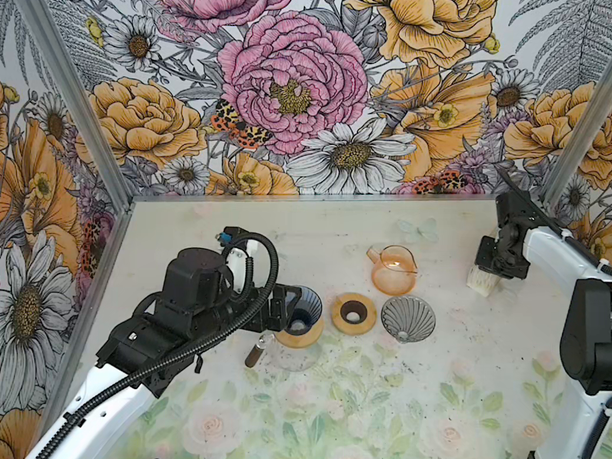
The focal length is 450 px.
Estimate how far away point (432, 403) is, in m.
0.882
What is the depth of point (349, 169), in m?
1.214
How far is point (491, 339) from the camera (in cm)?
96.7
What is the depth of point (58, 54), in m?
0.928
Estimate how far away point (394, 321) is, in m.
0.947
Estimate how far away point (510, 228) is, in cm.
75.0
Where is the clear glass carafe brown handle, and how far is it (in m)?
(288, 359), 0.939 m
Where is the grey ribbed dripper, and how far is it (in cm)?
(408, 319), 95.7 cm
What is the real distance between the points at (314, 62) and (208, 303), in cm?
65.1
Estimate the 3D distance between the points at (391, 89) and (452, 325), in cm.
55.4
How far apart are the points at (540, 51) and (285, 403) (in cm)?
91.5
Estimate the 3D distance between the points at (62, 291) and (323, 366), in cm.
59.8
